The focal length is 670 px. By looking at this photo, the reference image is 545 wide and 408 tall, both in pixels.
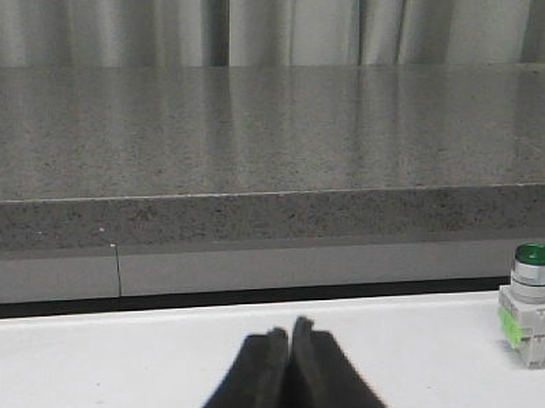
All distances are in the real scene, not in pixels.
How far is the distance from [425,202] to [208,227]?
0.168 metres

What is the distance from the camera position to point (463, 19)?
1148 millimetres

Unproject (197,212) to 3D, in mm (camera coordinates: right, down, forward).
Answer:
(-56, 6, 502)

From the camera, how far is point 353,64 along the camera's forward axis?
3.627 ft

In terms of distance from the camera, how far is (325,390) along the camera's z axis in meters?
0.095

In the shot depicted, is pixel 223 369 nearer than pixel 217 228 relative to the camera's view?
Yes

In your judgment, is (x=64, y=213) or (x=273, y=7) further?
(x=273, y=7)

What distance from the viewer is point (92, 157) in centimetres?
59.2

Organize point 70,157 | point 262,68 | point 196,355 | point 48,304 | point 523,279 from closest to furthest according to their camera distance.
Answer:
point 523,279, point 196,355, point 48,304, point 70,157, point 262,68

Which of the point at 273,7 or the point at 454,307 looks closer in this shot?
the point at 454,307

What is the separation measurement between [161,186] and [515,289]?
0.880 ft

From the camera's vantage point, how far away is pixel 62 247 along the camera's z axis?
0.502 metres

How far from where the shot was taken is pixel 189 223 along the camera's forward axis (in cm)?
50.4

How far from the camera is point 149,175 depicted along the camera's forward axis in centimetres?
54.5

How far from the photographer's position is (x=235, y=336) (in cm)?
49.4

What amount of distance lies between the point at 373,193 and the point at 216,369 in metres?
0.176

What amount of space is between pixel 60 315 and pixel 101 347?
0.200 ft

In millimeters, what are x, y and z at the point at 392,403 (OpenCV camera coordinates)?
(76, 126, 419)

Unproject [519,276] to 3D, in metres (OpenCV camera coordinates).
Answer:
(0.163, 0.048, 0.439)

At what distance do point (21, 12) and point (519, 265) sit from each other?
2.900 feet

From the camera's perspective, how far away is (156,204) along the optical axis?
0.497m

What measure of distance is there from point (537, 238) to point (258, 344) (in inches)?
19.14

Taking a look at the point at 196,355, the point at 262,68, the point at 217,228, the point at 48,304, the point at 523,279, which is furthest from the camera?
the point at 262,68
